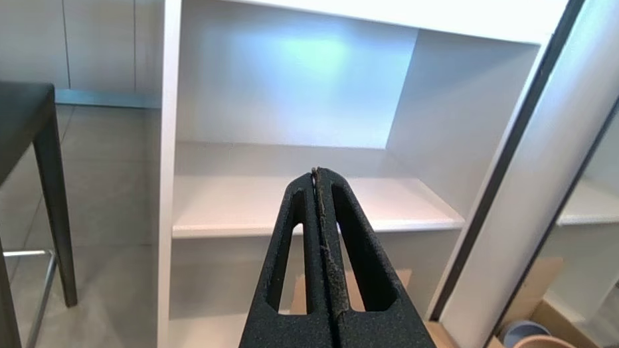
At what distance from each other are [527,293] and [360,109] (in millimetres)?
599

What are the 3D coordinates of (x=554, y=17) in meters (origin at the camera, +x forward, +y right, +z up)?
(0.705, 0.379, 0.241)

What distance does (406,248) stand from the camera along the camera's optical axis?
103.7cm

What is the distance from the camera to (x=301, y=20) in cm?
89.6

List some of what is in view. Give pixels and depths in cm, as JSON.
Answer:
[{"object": "white open shelving", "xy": [244, 194], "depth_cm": 77.3}]

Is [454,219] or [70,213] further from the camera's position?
[70,213]

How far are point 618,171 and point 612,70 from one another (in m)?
0.643

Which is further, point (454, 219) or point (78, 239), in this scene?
point (78, 239)

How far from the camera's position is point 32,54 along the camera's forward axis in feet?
6.680

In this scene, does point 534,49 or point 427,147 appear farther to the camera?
point 427,147

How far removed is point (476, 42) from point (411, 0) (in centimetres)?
30.0

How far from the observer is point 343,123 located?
1.049 metres

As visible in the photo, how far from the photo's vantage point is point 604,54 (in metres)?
0.639

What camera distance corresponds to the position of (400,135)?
106.5 centimetres

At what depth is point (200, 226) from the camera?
0.660 metres

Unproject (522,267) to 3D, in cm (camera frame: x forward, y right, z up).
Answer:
(76.2, 36.9, -16.5)

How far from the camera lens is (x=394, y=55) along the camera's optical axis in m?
1.014

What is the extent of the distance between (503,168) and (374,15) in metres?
0.397
